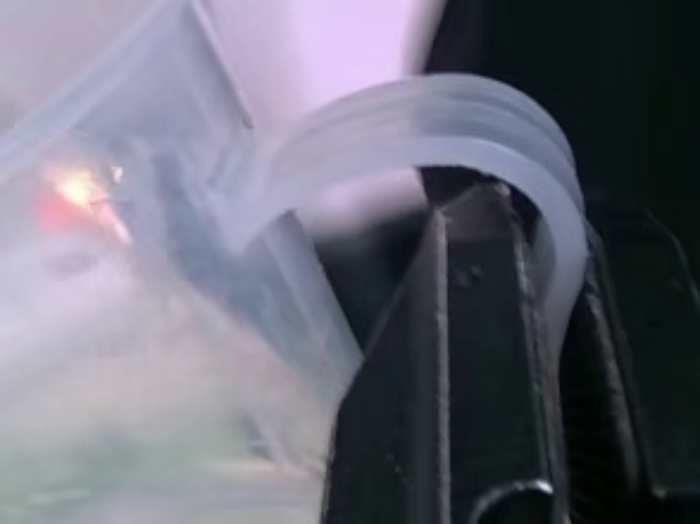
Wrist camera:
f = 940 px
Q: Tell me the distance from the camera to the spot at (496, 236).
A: 76 millimetres.
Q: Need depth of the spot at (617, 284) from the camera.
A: 74 millimetres.
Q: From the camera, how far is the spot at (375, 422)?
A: 67 millimetres.
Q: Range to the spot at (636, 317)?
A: 71 millimetres.
